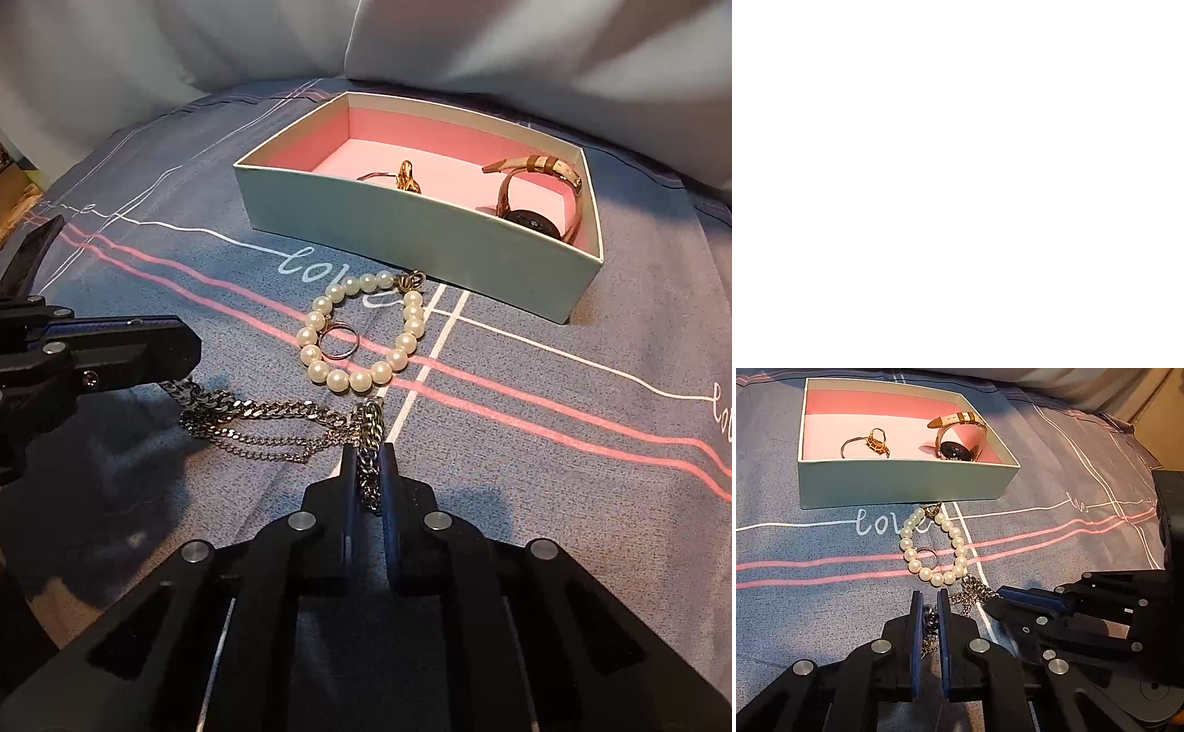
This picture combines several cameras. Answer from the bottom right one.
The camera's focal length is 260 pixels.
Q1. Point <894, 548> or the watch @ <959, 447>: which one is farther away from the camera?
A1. The watch @ <959, 447> is more distant.

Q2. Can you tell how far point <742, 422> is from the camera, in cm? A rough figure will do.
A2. The camera is 19 centimeters from point <742, 422>.

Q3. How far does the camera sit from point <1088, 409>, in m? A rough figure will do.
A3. Around 0.68 meters.

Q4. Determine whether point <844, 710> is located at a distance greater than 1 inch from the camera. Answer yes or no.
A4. yes

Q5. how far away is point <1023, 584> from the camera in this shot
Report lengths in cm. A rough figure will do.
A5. 22 centimeters or so.

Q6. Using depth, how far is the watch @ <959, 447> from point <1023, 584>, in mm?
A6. My estimate is 172 millimeters.

